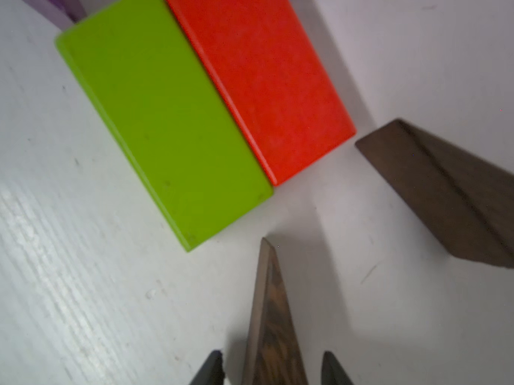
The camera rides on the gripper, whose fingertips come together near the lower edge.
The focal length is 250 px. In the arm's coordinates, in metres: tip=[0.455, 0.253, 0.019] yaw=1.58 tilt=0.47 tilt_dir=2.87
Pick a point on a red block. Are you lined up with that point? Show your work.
Red block: at (247, 36)
Spot straight below the gripper: (268, 367)
Offset right in the image ~ -0.010 m
Offset up in the image ~ 0.098 m
Image right, in the arm's axes = (cos(yaw), sin(yaw)) = (cos(1.58), sin(1.58)) = (-0.009, 1.000)
Image up, in the arm's axes = (-sin(yaw), cos(yaw)) = (-1.000, -0.009)
Move = offset right * image right + offset up * image up = -0.010 * (-0.009, 1.000) + 0.098 * (-1.000, -0.009) = (-0.098, -0.011) m
Target = tip + move = (0.455, 0.253) + (-0.098, -0.011) = (0.357, 0.242) m
Distance to move = sqrt((-0.098)**2 + (-0.011)**2) = 0.099 m
Lined up (within 0.02 m)? 0.099 >= 0.02, so no
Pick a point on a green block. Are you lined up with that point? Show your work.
Green block: at (129, 55)
Spot straight below the gripper: (268, 367)
Offset right in the image ~ -0.040 m
Offset up in the image ~ 0.091 m
Image right, in the arm's axes = (cos(yaw), sin(yaw)) = (cos(1.58), sin(1.58)) = (-0.009, 1.000)
Image up, in the arm's axes = (-sin(yaw), cos(yaw)) = (-1.000, -0.009)
Move = offset right * image right + offset up * image up = -0.040 * (-0.009, 1.000) + 0.091 * (-1.000, -0.009) = (-0.091, -0.041) m
Target = tip + move = (0.455, 0.253) + (-0.091, -0.041) = (0.364, 0.212) m
Distance to move = sqrt((-0.091)**2 + (-0.041)**2) = 0.100 m
Lined up (within 0.02 m)? 0.100 >= 0.02, so no
